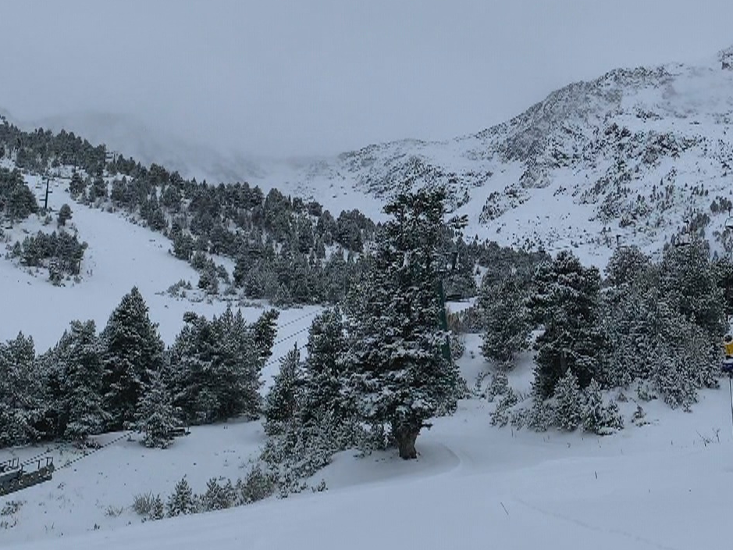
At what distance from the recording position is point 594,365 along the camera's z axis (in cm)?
3023

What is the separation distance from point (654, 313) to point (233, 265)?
4525 centimetres

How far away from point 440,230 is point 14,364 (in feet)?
63.5

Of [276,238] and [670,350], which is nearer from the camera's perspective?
[670,350]

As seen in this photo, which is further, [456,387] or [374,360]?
[456,387]

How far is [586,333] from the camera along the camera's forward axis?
30360 mm

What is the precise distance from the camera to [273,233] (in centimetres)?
8030

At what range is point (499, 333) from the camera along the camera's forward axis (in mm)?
38072

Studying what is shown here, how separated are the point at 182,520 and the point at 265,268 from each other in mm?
49398

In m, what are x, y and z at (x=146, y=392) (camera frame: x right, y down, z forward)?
(-9.96, 5.38, 33.01)

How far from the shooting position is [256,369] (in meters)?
36.0

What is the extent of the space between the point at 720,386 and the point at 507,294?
39.9 ft

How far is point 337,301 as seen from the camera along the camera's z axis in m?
52.2

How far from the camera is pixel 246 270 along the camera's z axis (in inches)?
2513

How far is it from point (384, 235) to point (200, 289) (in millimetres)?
35470

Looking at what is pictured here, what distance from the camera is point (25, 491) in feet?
87.2

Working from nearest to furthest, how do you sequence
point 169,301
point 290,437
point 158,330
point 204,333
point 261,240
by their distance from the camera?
1. point 290,437
2. point 204,333
3. point 158,330
4. point 169,301
5. point 261,240

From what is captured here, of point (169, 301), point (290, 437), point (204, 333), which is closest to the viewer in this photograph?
point (290, 437)

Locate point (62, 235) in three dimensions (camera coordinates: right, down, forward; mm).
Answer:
(-26236, -3410, 63903)

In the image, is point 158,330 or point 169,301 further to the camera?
point 169,301

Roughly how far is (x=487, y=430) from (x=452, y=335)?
412 inches

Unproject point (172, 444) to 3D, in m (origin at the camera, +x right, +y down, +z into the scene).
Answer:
(-8.12, 7.14, 30.37)

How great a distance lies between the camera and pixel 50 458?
2629 centimetres
